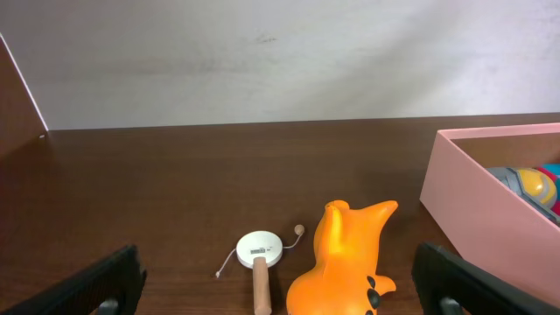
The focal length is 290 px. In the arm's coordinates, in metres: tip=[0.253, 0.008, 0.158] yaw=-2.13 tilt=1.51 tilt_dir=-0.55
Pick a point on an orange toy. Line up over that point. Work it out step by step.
Orange toy: pixel (341, 289)
Spot straight below the gripper: below the image
Gap right in the image ≈ 0.040 m
Gap up in the image ≈ 0.065 m
Image right, in the arm's axes = (cos(yaw), sin(yaw)) = (cos(-2.13), sin(-2.13)) = (-0.531, -0.848)
Image up, in the arm's axes = (-sin(yaw), cos(yaw)) = (0.848, -0.531)
Move = gap right × image right + gap up × image up = 0.040 × (-0.531, -0.848) + 0.065 × (0.848, -0.531) = (0.034, -0.068) m
Target = tip + move = (0.253, 0.008) + (0.034, -0.068) = (0.287, -0.060) m
Length of the move = √(0.034² + (-0.068)²) = 0.076 m
Lined up already (within 0.02 m)? 0.076 ≥ 0.02, so no
